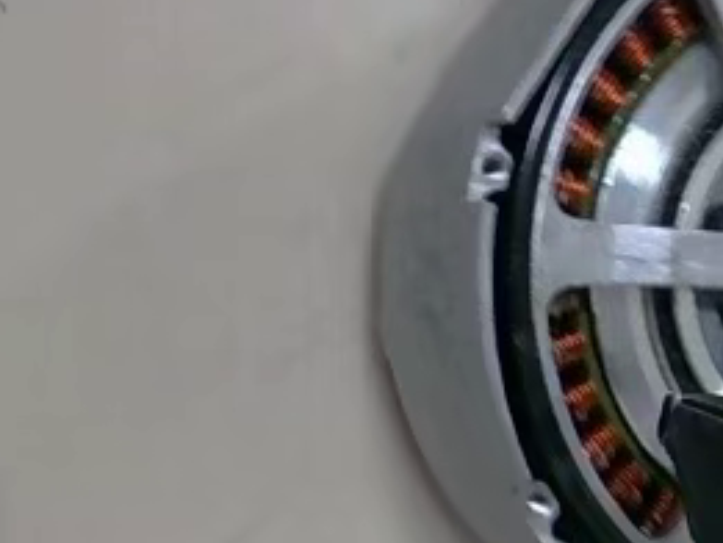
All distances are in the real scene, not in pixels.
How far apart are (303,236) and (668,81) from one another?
0.045 m

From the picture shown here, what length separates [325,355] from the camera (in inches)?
5.32

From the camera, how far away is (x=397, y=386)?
0.138 meters

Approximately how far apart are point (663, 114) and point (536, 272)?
0.025m

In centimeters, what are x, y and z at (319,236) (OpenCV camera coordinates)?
(-0.5, -0.4, 13.6)

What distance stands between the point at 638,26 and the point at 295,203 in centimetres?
4.3

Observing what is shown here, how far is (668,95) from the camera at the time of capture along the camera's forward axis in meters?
0.130

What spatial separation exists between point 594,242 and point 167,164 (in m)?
0.049

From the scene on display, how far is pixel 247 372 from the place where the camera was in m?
0.131

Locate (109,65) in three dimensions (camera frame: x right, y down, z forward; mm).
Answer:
(-30, -25, 128)

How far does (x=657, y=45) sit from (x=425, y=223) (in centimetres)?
3.2

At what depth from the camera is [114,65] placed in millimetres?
129

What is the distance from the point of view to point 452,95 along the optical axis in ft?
0.449

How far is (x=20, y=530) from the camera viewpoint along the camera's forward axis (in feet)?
0.391

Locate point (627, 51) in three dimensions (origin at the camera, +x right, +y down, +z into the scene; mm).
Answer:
(29, -24, 129)

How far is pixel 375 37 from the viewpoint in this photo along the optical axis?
0.140 m

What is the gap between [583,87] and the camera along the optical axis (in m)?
0.124

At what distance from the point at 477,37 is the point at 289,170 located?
0.095 ft
